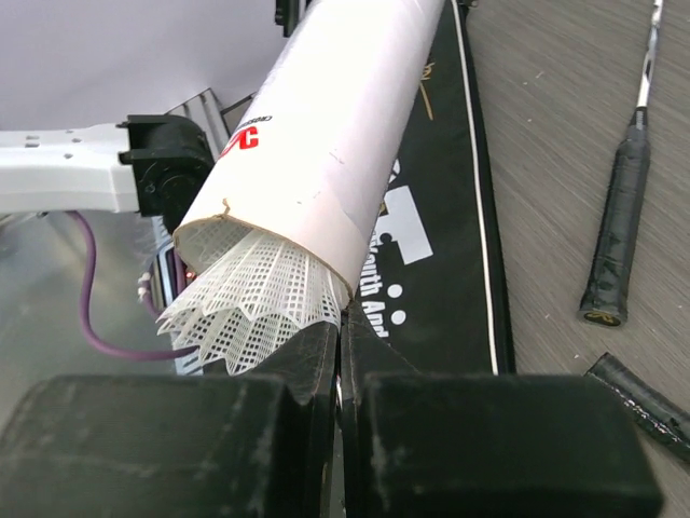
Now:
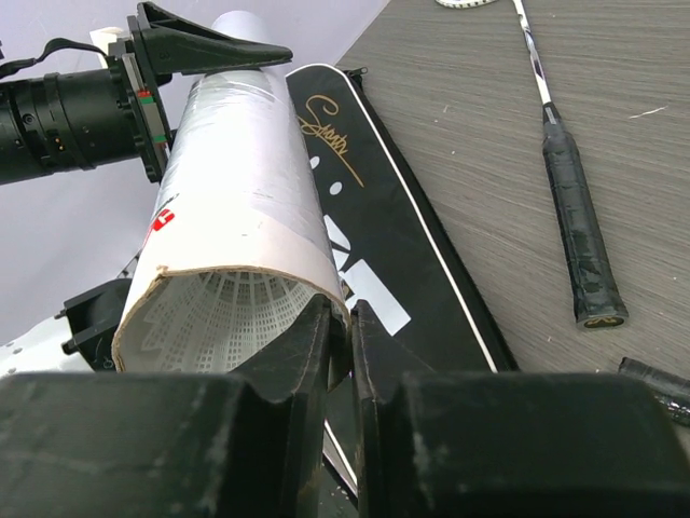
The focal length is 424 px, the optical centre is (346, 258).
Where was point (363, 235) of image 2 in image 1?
[416, 164]
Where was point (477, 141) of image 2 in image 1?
[556, 118]
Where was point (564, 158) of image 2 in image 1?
[633, 164]
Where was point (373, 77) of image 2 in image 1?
[481, 14]
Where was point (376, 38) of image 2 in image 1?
out of view
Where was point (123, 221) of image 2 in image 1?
[183, 63]
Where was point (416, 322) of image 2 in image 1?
[437, 258]
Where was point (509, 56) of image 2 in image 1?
[625, 46]
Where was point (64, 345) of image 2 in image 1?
[120, 154]
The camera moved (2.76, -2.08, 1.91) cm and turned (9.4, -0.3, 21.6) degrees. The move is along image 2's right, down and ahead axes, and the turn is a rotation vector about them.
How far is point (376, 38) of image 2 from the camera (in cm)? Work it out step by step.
Same point in image 1: out of view, so can't triangulate
Depth by eye ≈ 59.8 cm
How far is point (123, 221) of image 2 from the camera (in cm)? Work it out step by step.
Same point in image 1: (183, 63)
Lens distortion: small
Corrected for the turn = (183, 63) rotated by (-9.4, 0.3, -21.6) degrees = (148, 209)
Parallax in x = 148 - 123 = 25 px
Pixels from centre = 148 - 346 = -198 px
Depth = (focal length · move right - pixels from centre · move ahead) / parallax = (424 · 2.76 - (-198) · 1.91) / 25 = (1170.24 - (-378.18)) / 25 = 1548.42 / 25 = 61.9 cm
